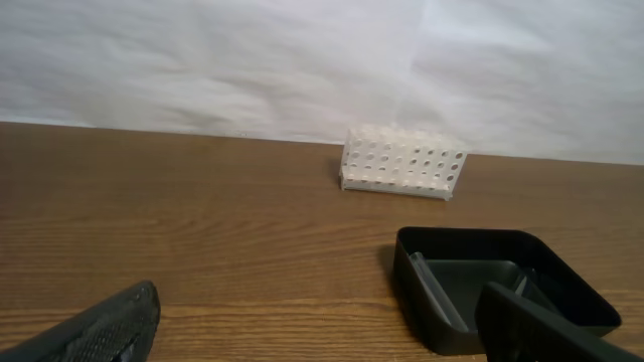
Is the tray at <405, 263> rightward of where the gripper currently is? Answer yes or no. Yes
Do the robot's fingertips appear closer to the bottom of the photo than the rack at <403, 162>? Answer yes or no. Yes.
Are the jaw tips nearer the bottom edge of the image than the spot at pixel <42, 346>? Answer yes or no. No.
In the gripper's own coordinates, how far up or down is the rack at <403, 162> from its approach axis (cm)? Move the gripper 11.9 centimetres down.
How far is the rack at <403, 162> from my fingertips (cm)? That's about 42.0 centimetres.
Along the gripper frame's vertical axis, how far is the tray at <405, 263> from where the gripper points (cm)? Move 14.9 centimetres down.
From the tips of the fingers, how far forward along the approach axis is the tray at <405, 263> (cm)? Roughly 19.5 centimetres ahead of the tips.
